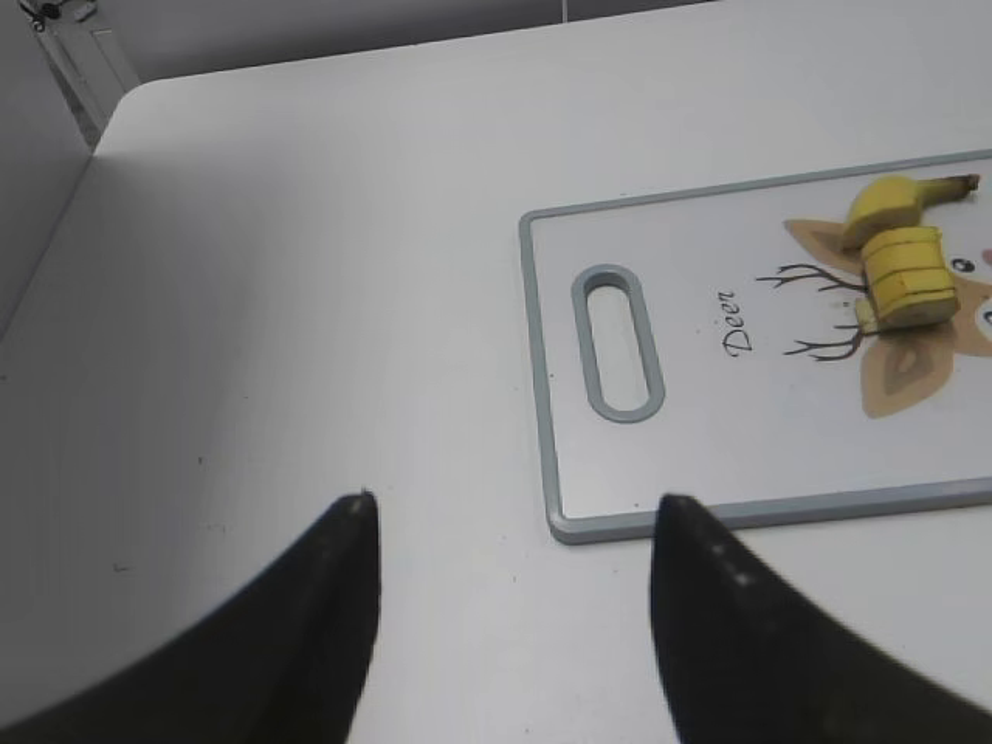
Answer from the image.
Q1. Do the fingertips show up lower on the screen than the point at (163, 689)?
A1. No.

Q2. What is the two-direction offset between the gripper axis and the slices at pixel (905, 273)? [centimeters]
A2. Right 19.7 centimeters, then down 2.5 centimeters.

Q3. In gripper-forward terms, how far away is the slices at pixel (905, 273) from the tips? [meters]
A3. 0.269 meters.

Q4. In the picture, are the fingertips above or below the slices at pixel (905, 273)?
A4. Below.

